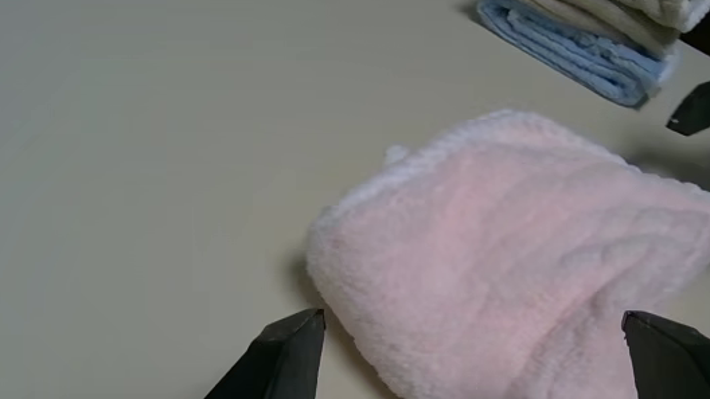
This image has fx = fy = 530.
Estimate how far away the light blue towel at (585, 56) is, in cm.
45.1
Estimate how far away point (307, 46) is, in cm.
33.4
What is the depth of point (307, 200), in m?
0.24
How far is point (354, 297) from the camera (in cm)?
18.5
